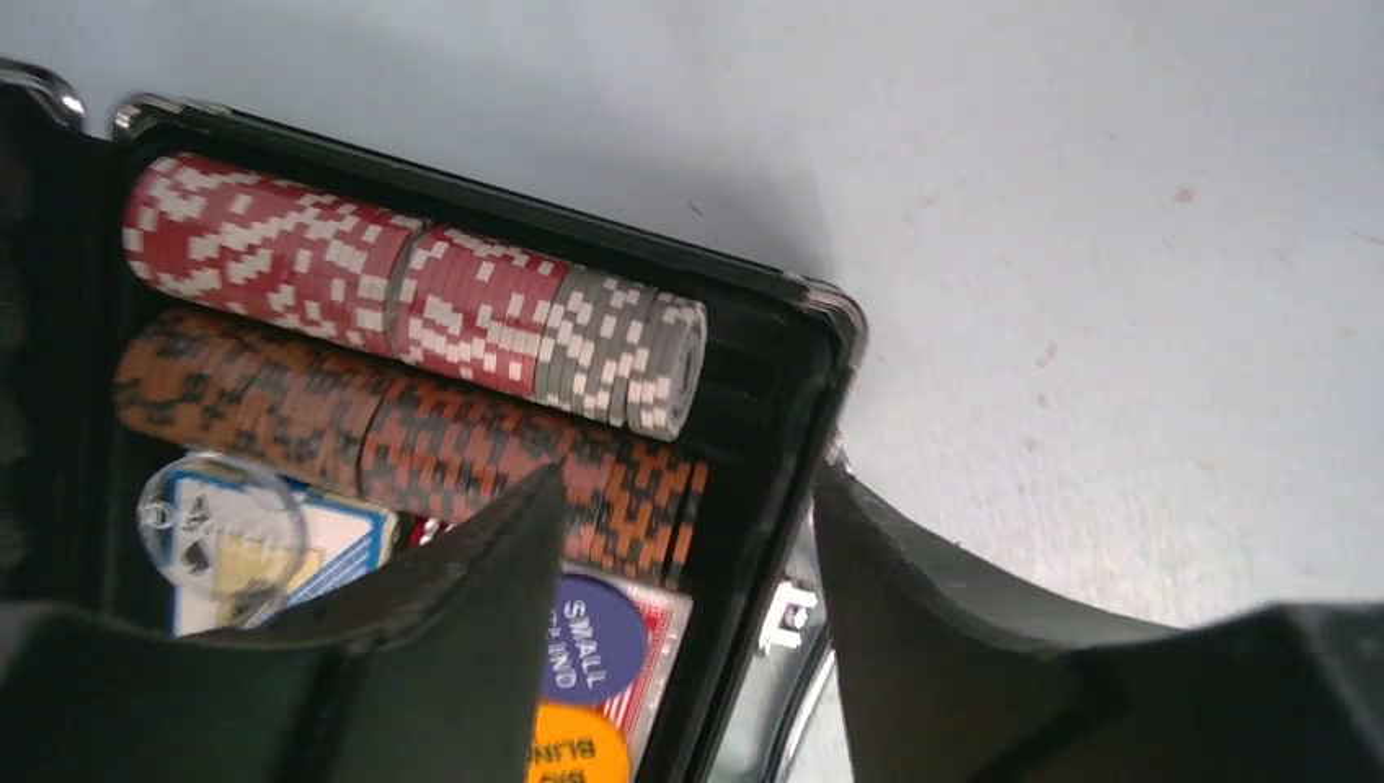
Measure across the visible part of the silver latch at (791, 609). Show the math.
Actual span ~ 2.0 cm
Endpoints: (775, 646), (801, 588)
Span in pixels = sqrt((801 - 775)**2 + (646 - 588)**2) = 64 px
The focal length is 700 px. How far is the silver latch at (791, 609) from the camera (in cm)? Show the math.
Depth = focal length * actual span / span in pixels = 700 * 2.0 / 64 = 21.9 cm
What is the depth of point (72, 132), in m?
0.176
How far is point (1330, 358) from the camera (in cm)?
21.5
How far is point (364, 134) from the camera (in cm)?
21.2
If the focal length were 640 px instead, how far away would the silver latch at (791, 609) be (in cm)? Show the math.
Depth = focal length * actual span / span in pixels = 640 * 2.0 / 64 = 20.0 cm
